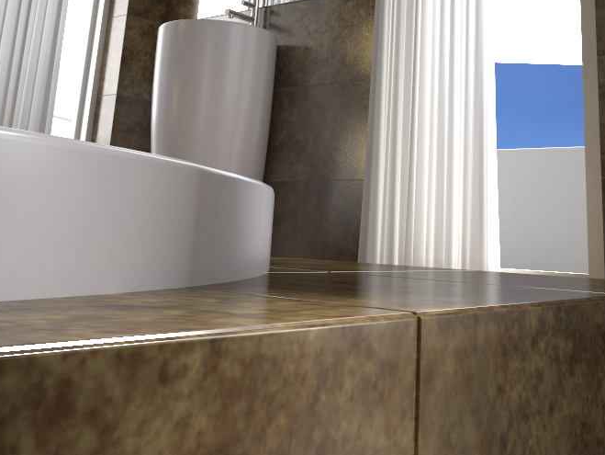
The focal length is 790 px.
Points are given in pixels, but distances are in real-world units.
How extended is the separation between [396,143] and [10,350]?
8.06 ft

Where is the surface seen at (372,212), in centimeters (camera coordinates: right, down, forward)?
(23, -5, 273)

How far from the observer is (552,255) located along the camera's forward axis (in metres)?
5.07

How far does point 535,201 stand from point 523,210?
4.0 inches

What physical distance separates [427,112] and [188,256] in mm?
2141

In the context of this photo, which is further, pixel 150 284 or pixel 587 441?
pixel 587 441

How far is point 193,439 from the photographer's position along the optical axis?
1.13 ft

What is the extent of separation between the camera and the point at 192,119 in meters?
2.84

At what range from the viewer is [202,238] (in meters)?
0.61

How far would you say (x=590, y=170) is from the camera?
239 cm

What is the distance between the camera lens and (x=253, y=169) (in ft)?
9.75

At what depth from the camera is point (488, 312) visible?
0.52 m

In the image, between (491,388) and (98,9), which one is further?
(98,9)

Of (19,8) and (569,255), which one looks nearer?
(19,8)

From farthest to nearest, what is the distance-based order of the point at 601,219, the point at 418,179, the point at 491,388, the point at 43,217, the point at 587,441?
the point at 418,179 → the point at 601,219 → the point at 587,441 → the point at 491,388 → the point at 43,217

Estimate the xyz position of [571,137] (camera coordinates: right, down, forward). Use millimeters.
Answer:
(5634, -1790, 16421)

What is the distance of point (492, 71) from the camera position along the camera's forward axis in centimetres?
247

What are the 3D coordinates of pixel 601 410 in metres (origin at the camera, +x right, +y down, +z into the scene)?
(0.23, 0.14, 0.66)

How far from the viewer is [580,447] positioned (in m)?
0.63

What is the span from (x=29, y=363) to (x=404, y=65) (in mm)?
2491

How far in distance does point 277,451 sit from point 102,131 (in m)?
3.30

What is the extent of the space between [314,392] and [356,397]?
0.03 meters

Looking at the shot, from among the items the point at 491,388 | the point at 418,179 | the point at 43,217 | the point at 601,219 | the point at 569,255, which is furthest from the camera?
the point at 569,255
